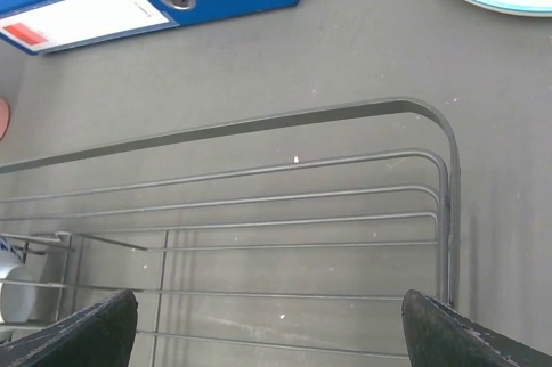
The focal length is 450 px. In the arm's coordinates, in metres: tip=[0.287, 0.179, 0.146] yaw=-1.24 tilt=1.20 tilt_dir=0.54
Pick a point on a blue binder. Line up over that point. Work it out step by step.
Blue binder: pixel (43, 8)
Where the gripper would land: (378, 328)
Offset right in the image ≈ -0.254 m
Offset up in the image ≈ 0.274 m
Image right, in the arm's axes = (cos(yaw), sin(yaw)) = (cos(-1.24), sin(-1.24)) = (0.325, -0.946)
Image up, in the arm's axes = (-sin(yaw), cos(yaw)) = (0.946, 0.325)
Move = offset right × image right + offset up × image up = -0.254 × (0.325, -0.946) + 0.274 × (0.946, 0.325) = (0.177, 0.329) m
New position = tip + move = (0.287, 0.179) + (0.177, 0.329) = (0.464, 0.508) m
Length of the move = √(0.177² + 0.329²) = 0.374 m
Lined up before the move (within 0.02 m)? 0.374 ≥ 0.02, so no
